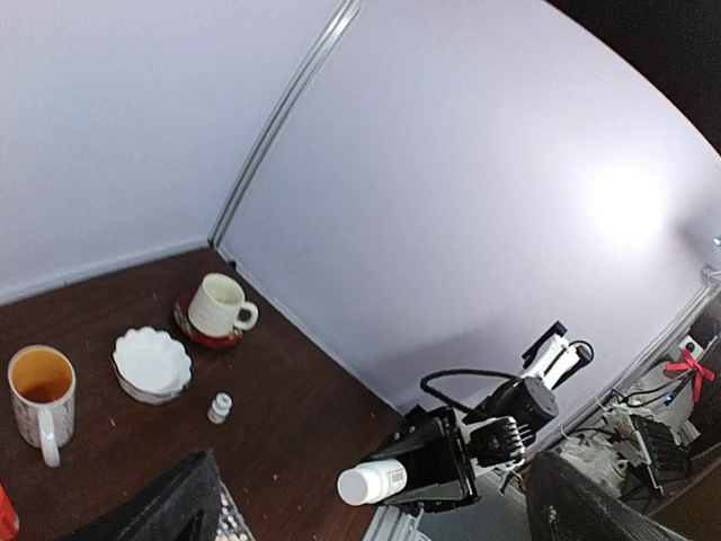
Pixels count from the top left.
Question: So how much further back is the point at x=105, y=445 than the point at x=390, y=486, then?
Answer: ~139mm

Question: Along the viewing direction, how far away is the point at x=478, y=312?
Answer: ~819mm

Question: I need the actual distance from the point at x=390, y=486 to the point at x=615, y=370, not the on-screen one.
Answer: ~714mm

Question: Report the point-to-point distance between the point at x=447, y=371 and the point at x=595, y=375.
Answer: ~352mm

Question: For this image, determine the depth of the point at x=447, y=371.
Answer: ~844mm

Question: How far is the point at x=567, y=428 from the point at x=478, y=312?
Answer: ~371mm

